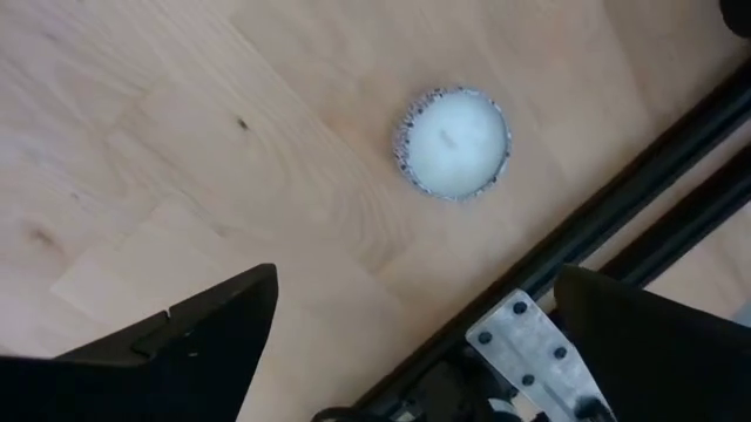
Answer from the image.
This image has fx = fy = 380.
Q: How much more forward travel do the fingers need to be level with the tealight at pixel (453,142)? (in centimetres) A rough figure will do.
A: 11 centimetres.
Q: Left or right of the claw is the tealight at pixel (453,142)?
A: Right.
